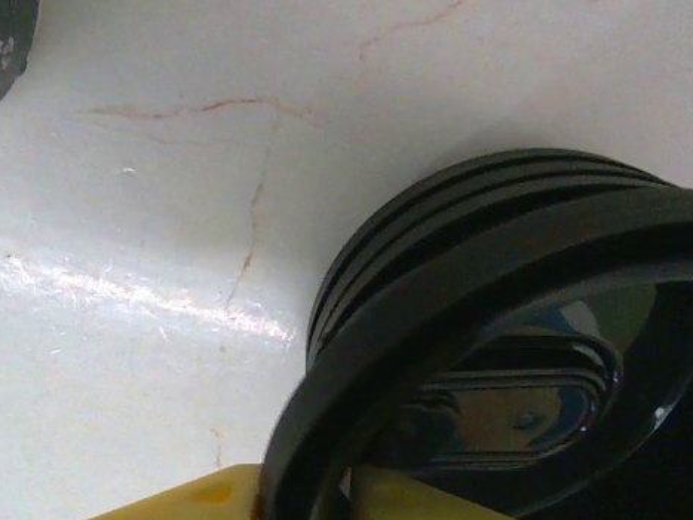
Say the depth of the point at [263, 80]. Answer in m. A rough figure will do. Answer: 0.12 meters
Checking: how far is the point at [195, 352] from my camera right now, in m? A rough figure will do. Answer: 0.14 meters
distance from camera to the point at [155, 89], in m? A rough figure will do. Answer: 0.11 meters
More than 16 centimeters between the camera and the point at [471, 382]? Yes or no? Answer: no
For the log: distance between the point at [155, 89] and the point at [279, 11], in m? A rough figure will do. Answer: 0.03 meters
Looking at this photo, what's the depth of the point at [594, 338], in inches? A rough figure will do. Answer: 4 inches
